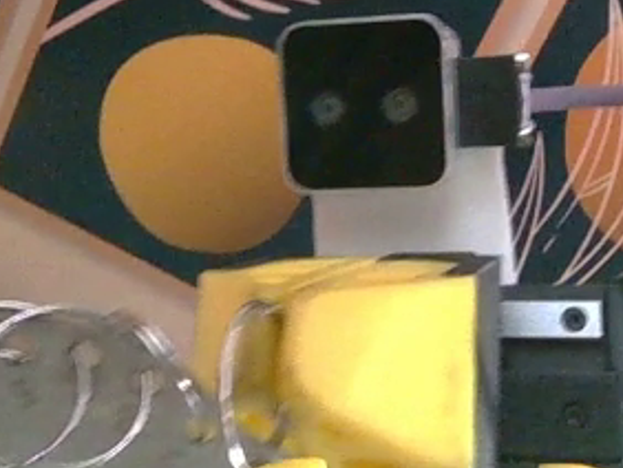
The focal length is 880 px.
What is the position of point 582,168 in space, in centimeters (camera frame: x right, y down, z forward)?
(20.8, -5.0, 65.1)

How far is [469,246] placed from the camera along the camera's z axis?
215mm

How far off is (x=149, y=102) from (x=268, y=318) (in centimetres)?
60.1

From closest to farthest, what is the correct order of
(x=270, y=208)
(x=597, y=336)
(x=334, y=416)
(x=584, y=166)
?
(x=334, y=416) < (x=597, y=336) < (x=584, y=166) < (x=270, y=208)

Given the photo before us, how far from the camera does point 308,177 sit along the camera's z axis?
0.712 feet

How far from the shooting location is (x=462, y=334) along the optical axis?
0.460ft

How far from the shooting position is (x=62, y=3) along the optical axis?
2.291 ft

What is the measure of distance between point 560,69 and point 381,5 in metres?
0.143

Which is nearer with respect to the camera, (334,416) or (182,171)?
(334,416)

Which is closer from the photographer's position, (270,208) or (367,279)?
(367,279)

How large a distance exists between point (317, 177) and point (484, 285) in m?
0.071

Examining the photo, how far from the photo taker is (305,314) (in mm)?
127

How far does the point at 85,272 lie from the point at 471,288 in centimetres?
64.8

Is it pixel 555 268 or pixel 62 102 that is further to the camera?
pixel 62 102

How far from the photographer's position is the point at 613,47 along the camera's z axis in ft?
2.035

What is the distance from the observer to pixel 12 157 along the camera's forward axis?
0.742 meters

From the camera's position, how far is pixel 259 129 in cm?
69.3

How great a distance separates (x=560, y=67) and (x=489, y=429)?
0.521 meters

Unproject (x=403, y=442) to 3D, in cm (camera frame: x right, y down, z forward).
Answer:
(1.4, 3.1, 13.0)

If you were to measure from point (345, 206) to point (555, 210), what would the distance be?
48.0 centimetres

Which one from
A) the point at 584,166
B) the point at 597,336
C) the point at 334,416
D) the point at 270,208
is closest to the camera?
the point at 334,416

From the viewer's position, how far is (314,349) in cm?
12.7

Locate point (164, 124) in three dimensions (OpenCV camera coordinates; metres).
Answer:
(-0.115, -0.087, 0.709)
